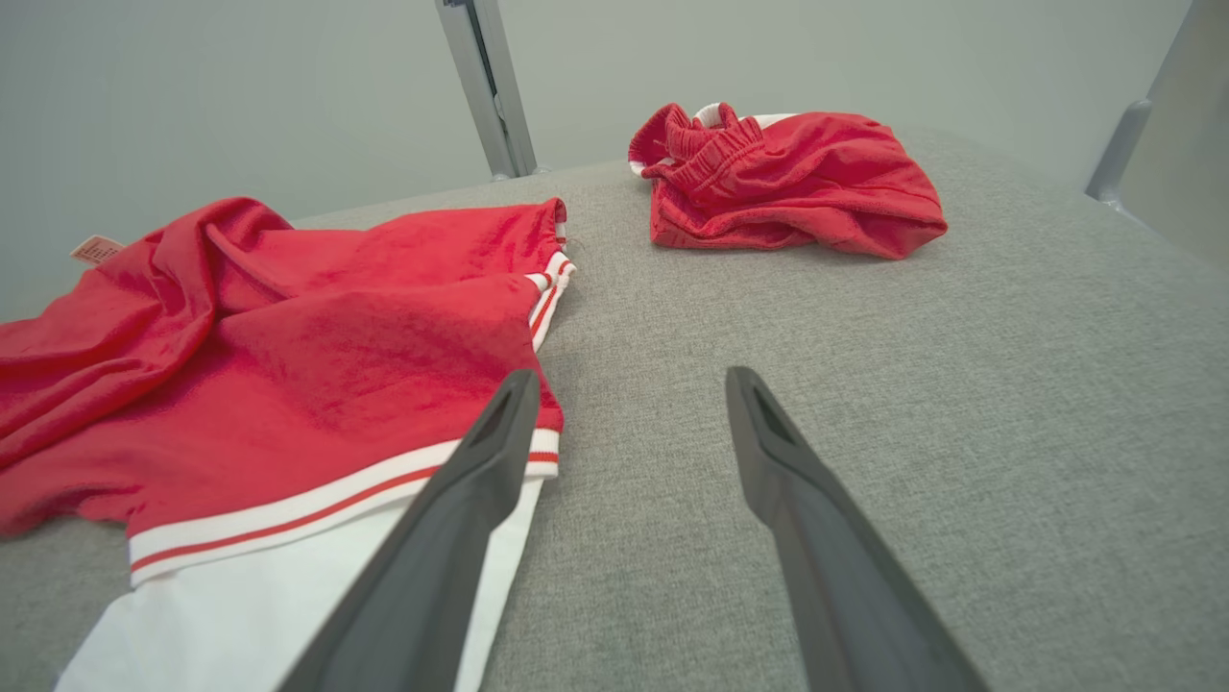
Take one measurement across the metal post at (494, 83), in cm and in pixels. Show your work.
Actual size ~ 7.8 cm
Edge pixels: (464, 92), (516, 77)
Size in the image = sqrt((516 - 464)**2 + (92 - 77)**2) = 54 px
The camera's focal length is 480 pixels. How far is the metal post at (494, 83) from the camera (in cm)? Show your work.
Depth = focal length * actual size / size in the image = 480 * 7.8 / 54 = 69.3 cm
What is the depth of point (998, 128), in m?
0.736
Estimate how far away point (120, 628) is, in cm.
14.1
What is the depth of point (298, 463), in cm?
18.7
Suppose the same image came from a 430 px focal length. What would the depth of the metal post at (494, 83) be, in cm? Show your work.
Depth = focal length * actual size / size in the image = 430 * 7.8 / 54 = 62.1 cm
